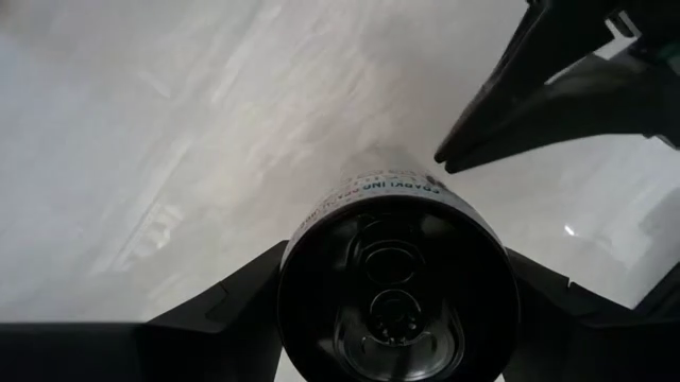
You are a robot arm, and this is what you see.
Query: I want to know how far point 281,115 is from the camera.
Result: About 22.3 cm.
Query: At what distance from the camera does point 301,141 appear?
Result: About 22.7 cm.
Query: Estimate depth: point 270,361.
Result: About 7.9 cm.
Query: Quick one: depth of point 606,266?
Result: About 25.4 cm.
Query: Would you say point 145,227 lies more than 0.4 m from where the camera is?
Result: No.
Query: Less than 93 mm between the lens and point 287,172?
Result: No.
